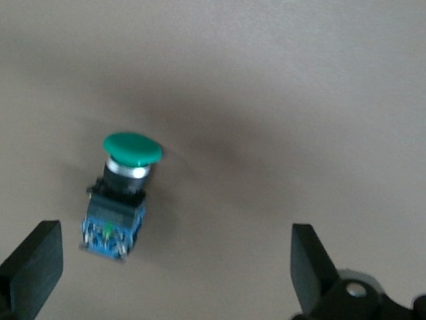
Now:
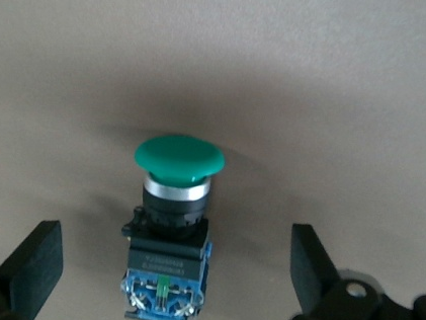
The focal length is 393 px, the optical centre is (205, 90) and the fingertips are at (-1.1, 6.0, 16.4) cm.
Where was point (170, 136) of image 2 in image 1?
[130, 133]
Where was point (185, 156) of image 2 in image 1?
[137, 148]
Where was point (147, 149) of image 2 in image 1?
[112, 140]
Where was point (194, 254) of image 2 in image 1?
[131, 212]
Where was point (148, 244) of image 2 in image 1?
[102, 201]
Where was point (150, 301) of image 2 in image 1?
[97, 240]
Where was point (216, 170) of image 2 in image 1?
[155, 160]
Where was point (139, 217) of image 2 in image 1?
[99, 184]
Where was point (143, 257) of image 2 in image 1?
[97, 209]
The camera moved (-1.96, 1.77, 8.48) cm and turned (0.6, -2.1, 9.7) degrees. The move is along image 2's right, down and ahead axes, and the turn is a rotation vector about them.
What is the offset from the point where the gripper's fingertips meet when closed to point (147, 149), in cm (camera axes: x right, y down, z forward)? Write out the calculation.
Same point in image 1: (112, 140)
Lens distortion: small, but the point shifts too little to triangulate reliably
Depth ~ 16.6 cm
Right of the camera = (x - centre x) * depth / focal length = (147 - 205) * 16.6 / 393 = -2.4 cm
Down from the camera = (y - centre y) * depth / focal length = (149 - 90) * 16.6 / 393 = 2.5 cm
Offset = (right, down, depth) - fingertips = (-2.4, 2.5, 16.6) - (-1.1, 6.0, 16.4) = (-1.3, -3.5, 0.2) cm
Is that point where the fingertips would close? no
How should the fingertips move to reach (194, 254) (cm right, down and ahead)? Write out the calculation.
Same point in image 1: (131, 212)
Lens distortion: small
With the camera's turn undone = (131, 212) rotated by (-0.6, 2.1, -9.7) degrees = (167, 225)
Shift in y = 225 - 254 = -29 px
Pixels from centre = 225 - 90 = 135 px
Depth = (focal length * move down - pixels from centre * move ahead) / shift = (393 * 1.77 - 135 * 8.48) / (-29) = (695.61 - 1144.8) / (-29) = -449.19 / (-29) = 15.5 cm
Right of the camera = (x - centre x) * depth / focal length = (194 - 205) * 15.5 / 393 = -0.4 cm
Down from the camera = (y - centre y) * depth / focal length = (254 - 90) * 15.5 / 393 = 6.5 cm
Offset = (right, down, depth) - fingertips = (-0.4, 6.5, 15.5) - (-1.1, 6.0, 16.4) = (0.7, 0.5, -0.9) cm
Is that point where the fingertips would close? yes
